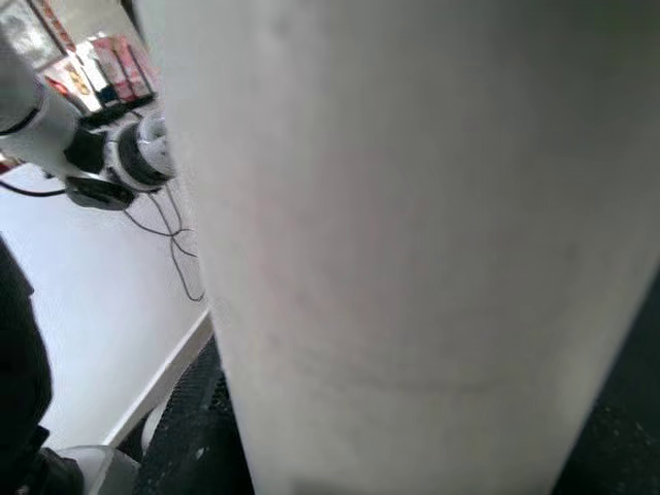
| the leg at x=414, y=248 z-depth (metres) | 0.05 |
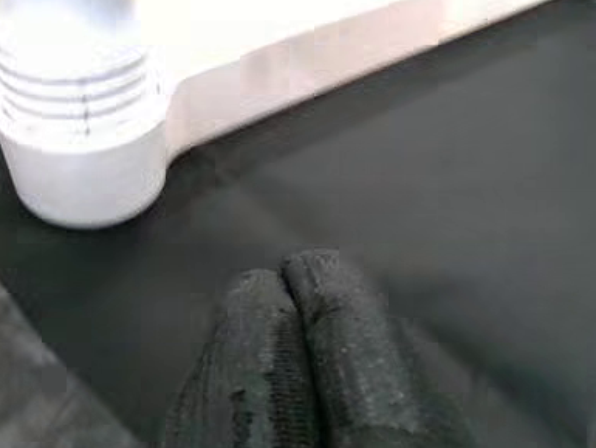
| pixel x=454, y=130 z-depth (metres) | 0.26 |
